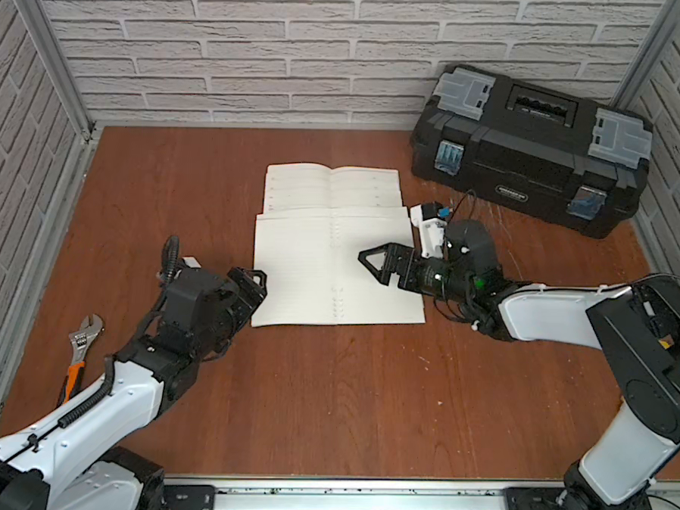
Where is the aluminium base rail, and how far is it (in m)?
(481, 508), 0.771 m
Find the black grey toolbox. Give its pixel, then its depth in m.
(567, 162), 0.957 m
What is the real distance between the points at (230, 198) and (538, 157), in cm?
58.3
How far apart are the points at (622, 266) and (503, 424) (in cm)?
39.2
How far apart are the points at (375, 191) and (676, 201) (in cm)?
56.7
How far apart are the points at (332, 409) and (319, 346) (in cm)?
10.8
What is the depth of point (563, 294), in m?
0.617
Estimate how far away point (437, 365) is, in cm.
89.8
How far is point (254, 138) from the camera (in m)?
1.212
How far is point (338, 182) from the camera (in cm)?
113.2
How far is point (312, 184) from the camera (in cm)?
112.0
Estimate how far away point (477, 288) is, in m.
0.754
